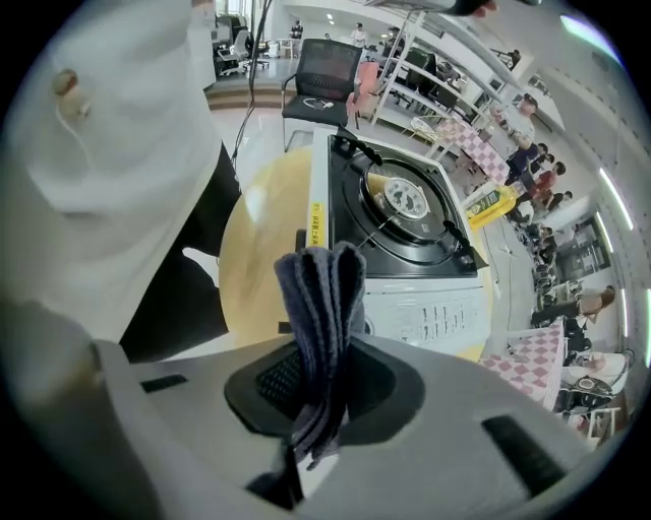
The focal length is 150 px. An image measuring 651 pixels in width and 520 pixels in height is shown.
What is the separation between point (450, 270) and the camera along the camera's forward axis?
0.157 m

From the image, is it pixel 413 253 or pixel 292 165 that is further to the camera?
pixel 292 165

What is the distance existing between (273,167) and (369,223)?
0.236 meters

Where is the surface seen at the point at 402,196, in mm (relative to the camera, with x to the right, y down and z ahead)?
(100, -77, 182)

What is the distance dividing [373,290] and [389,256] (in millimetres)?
40

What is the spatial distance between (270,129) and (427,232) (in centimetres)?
200.7

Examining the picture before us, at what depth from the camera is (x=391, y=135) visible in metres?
1.791

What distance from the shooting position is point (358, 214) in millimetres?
158

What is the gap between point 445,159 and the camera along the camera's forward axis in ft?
6.337

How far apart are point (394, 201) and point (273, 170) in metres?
0.232

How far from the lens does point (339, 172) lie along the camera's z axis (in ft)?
0.564

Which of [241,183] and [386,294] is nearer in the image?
[386,294]

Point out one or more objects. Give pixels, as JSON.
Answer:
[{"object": "cloth", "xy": [323, 288]}]

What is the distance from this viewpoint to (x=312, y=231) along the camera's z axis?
0.470 ft

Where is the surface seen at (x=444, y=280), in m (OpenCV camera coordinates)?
(0.135, 0.030, 0.150)

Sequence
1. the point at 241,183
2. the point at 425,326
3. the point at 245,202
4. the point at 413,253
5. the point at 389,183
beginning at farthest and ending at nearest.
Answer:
the point at 241,183 > the point at 245,202 > the point at 389,183 > the point at 413,253 > the point at 425,326

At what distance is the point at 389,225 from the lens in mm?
156

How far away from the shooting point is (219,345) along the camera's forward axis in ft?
2.414
